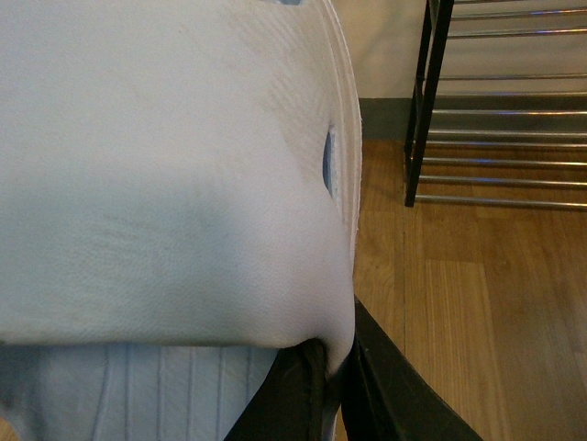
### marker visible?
no

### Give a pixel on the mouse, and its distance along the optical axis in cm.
not in this picture

